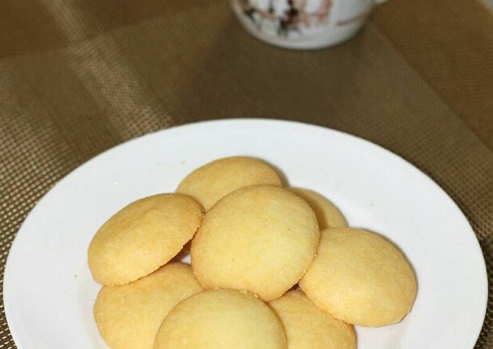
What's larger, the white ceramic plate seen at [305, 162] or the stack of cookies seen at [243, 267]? The white ceramic plate
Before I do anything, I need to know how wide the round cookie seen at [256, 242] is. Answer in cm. 5.2 cm
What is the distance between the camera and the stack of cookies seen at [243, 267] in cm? 35.2 cm
